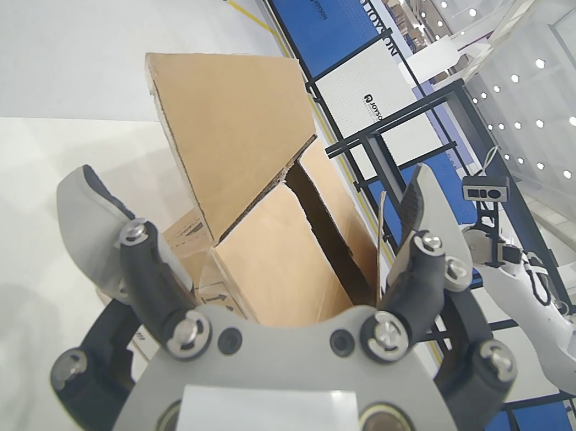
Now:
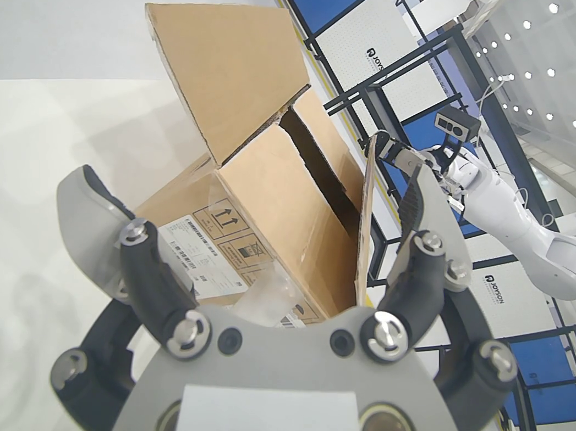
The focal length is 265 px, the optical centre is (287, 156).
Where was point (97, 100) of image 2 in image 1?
[88, 142]
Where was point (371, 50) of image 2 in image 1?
[368, 96]
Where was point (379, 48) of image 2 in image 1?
[376, 95]
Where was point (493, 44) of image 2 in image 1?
[483, 95]
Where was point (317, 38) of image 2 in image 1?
[317, 82]
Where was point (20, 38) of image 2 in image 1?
[22, 64]
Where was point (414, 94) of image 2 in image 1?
[410, 140]
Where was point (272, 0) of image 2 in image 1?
[275, 45]
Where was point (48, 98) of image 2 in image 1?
[32, 139]
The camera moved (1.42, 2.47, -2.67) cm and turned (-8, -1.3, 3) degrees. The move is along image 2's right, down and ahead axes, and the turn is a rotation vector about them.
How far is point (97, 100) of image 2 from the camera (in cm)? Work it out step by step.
In image 1: (88, 142)
Lens distortion: too large to triangulate
Estimated depth ≈ 31.4 cm
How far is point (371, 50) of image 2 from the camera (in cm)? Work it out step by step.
In image 1: (368, 96)
Lens distortion: small
Corrected for the turn = (368, 96) rotated by (8, 1.3, -3) degrees = (374, 50)
Parallax in x = 374 - 371 = 3 px, too small to triangulate
Estimated depth ≈ 295.3 cm
